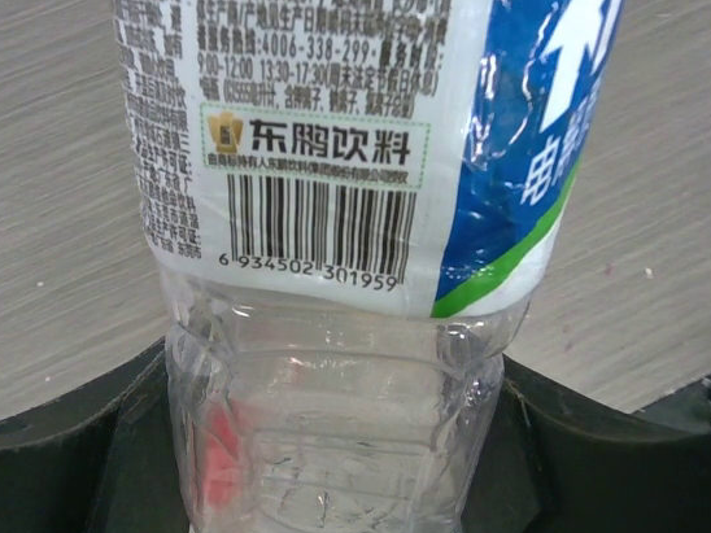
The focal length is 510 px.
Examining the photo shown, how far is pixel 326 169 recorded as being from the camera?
6.0 centimetres

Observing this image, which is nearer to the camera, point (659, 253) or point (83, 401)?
point (83, 401)

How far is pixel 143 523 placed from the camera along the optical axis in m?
0.089

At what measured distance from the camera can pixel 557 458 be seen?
6.9 centimetres

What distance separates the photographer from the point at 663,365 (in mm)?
425

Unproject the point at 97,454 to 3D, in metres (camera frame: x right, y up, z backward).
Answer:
(-0.038, -0.027, -0.072)

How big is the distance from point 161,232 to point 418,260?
1.35 inches

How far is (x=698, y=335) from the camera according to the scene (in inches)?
16.91

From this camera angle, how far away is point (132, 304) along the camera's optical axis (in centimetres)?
38.7

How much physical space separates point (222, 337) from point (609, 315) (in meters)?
0.416

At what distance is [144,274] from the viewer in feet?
1.280

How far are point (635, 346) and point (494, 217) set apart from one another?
42.6 cm

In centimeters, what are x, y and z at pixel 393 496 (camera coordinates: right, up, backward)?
(0.7, -4.0, -8.9)

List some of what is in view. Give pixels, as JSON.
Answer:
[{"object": "clear plastic bottle", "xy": [310, 152]}]

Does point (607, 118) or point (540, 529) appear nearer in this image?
point (540, 529)

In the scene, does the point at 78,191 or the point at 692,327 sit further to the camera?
the point at 692,327

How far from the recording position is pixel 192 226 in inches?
2.56

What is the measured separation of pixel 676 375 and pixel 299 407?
1.465 ft
